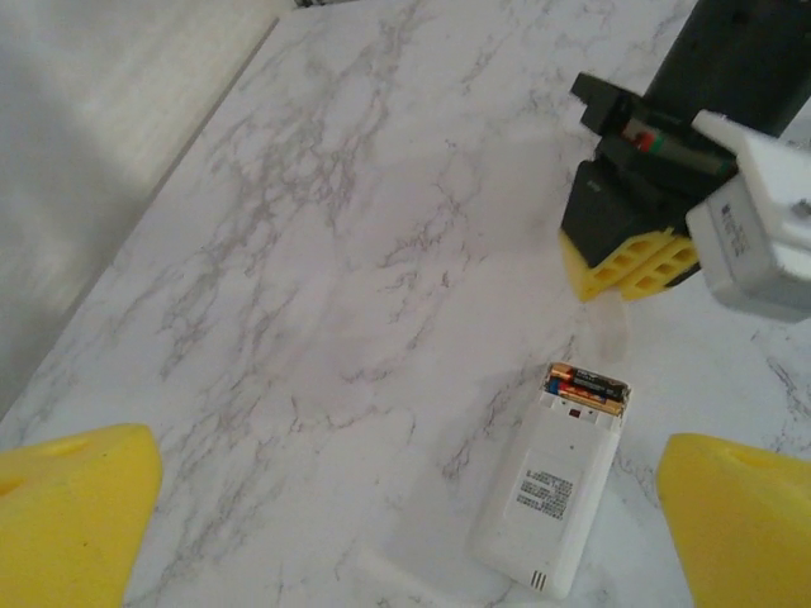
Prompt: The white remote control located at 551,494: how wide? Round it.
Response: 6 centimetres

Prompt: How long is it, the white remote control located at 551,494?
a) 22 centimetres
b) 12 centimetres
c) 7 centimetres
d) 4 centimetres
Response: b

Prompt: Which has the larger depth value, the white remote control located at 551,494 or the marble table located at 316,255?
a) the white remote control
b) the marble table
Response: b

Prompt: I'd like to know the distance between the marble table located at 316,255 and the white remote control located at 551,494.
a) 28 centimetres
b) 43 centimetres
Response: a

